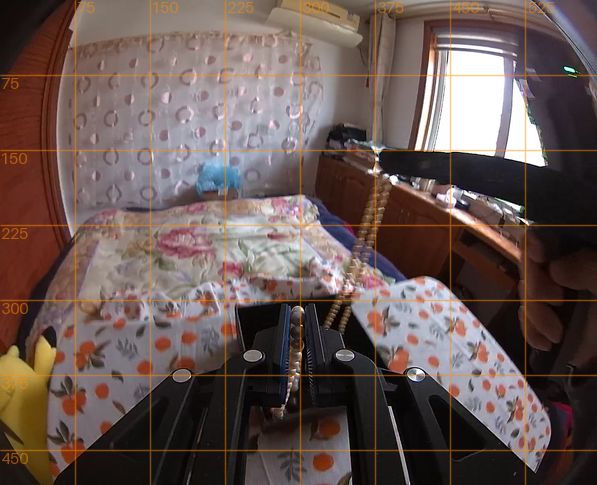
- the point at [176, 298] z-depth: 0.629 metres
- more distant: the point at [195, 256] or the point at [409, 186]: the point at [409, 186]
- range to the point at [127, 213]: 0.996 metres
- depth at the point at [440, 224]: 1.163 metres
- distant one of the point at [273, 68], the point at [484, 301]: the point at [273, 68]
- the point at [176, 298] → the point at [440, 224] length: 1.368 metres
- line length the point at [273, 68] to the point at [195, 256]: 1.698 metres
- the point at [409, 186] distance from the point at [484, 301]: 0.998 metres
